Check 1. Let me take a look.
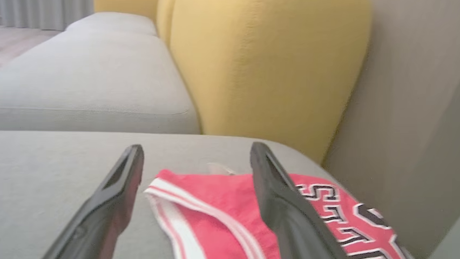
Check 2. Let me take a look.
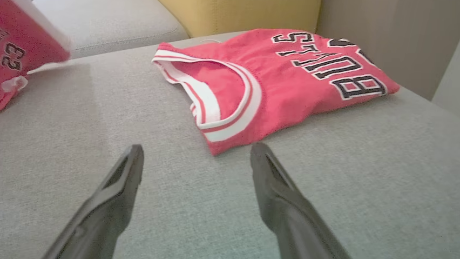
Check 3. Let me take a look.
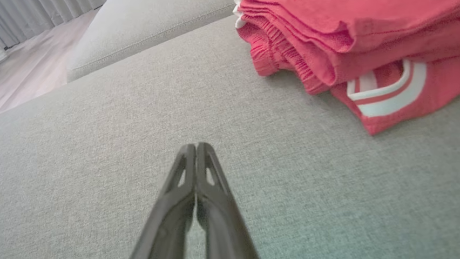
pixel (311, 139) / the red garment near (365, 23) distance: 76 millimeters
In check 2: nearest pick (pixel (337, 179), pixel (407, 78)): Pixel (337, 179)
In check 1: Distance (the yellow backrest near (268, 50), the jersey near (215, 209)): 379 millimeters
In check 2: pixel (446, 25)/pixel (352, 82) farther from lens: Pixel (446, 25)
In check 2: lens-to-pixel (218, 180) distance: 207 millimeters
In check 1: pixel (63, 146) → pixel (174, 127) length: 304 millimeters
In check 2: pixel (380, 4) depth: 583 millimeters
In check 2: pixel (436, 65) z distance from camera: 690 millimeters
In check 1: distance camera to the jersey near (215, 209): 248 millimeters
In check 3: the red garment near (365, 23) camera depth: 163 millimeters
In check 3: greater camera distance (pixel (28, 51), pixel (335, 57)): Pixel (28, 51)
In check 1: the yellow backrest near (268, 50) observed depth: 536 millimeters
